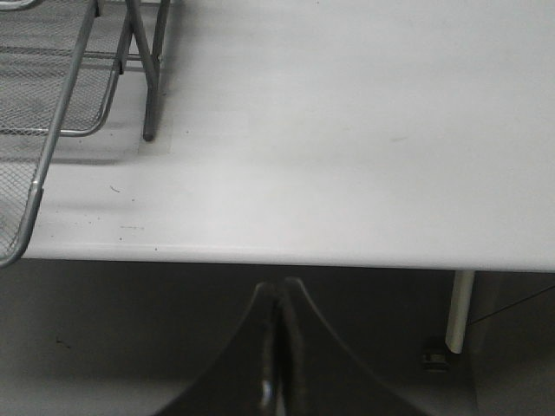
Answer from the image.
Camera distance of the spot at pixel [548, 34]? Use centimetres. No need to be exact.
49 cm.
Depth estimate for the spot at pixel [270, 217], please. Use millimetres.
379 mm.
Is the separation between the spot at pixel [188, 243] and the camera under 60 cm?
Yes.
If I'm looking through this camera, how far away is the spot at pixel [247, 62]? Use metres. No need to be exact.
0.46 m.
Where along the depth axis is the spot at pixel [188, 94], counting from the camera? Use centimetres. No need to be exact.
44 cm.
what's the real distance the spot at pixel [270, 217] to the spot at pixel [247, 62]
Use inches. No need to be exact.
7 in.
